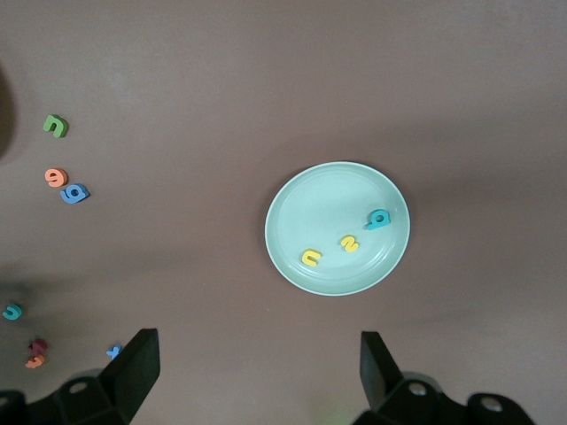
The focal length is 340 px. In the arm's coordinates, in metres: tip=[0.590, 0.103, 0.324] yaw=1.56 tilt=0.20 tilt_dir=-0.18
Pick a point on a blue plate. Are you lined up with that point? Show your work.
Blue plate: at (328, 204)
Going straight down, the gripper lands at: (282, 189)
Offset right in the picture ≈ 0.063 m
Offset up in the picture ≈ -0.026 m
Picture right, in the arm's axes = (cos(yaw), sin(yaw)) = (cos(1.56), sin(1.56)) = (0.011, 1.000)
Picture up, in the arm's axes = (-sin(yaw), cos(yaw)) = (-1.000, 0.011)
Move = offset right · picture right + offset up · picture up = 0.063 · (0.011, 1.000) + (-0.026) · (-1.000, 0.011) = (0.027, 0.063) m
Target = tip + move = (0.590, 0.103) + (0.027, 0.063) = (0.617, 0.166) m
Distance to move = √(0.027² + 0.063²) = 0.069 m
Lined up (within 0.02 m)? 0.069 ≥ 0.02, so no
